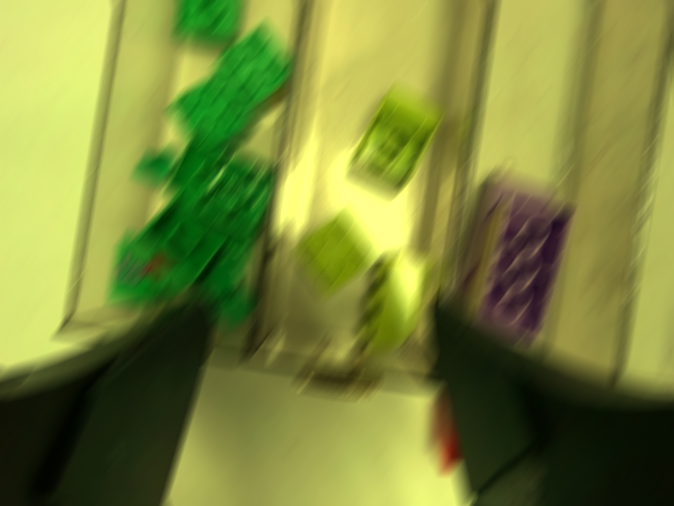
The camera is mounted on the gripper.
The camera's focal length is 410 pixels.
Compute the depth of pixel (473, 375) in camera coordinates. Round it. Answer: About 10 cm from the camera.
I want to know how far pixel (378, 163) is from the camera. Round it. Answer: 22 cm, roughly.
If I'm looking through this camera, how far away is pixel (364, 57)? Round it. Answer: It's roughly 23 cm from the lens.
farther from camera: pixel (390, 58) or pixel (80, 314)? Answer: Looks like pixel (390, 58).
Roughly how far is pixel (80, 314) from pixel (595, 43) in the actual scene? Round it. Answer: About 30 cm.
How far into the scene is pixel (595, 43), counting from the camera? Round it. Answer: Somewhere near 23 cm.
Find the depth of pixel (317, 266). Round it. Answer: Pixel (317, 266) sits about 21 cm away.
